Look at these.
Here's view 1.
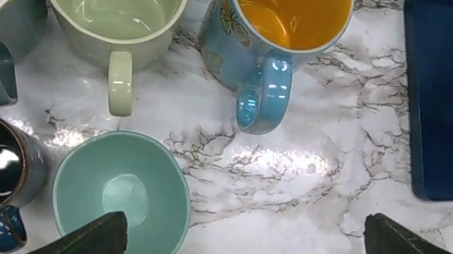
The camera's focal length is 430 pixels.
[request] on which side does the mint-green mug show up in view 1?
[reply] Left.
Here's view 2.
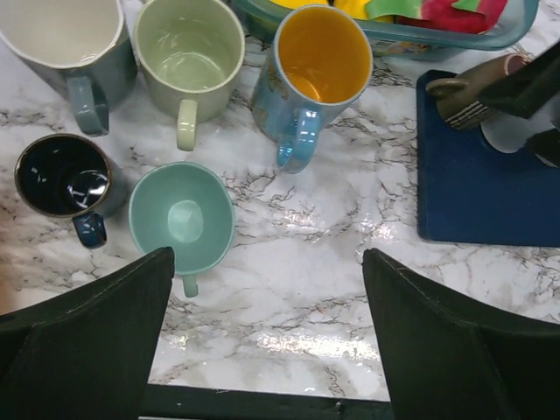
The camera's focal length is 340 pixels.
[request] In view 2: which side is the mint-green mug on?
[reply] Left.
